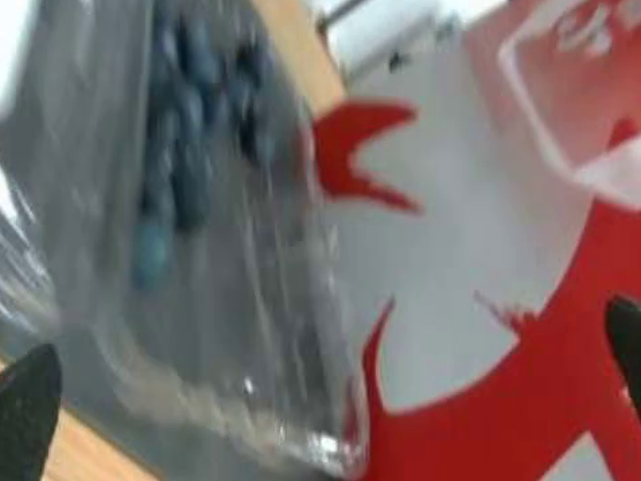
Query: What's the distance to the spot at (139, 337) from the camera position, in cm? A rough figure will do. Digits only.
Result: 22
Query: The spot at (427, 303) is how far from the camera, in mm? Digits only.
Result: 376
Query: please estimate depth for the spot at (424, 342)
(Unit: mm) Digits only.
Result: 366
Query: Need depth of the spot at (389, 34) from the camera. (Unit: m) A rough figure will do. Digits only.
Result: 3.11
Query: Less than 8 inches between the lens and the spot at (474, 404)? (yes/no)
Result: no
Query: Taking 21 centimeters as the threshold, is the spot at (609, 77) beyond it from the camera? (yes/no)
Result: yes
